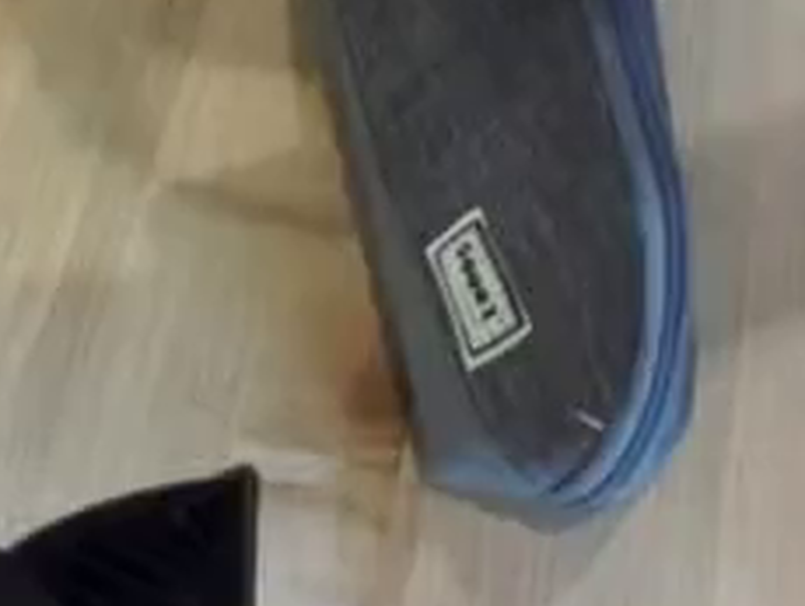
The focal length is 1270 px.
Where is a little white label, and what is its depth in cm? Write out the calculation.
Location: (463, 250)
Edges: (449, 227), (503, 357)
Size in pixels = sqrt((503 - 449)^2 + (357 - 227)^2) = 141 px
Actual size: about 3.6 cm
Depth = focal length * actual size / size in pixels = 1270 * 3.6 / 141 = 32.4 cm
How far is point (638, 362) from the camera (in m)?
0.28
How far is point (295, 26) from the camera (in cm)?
39.9
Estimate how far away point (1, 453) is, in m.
0.34
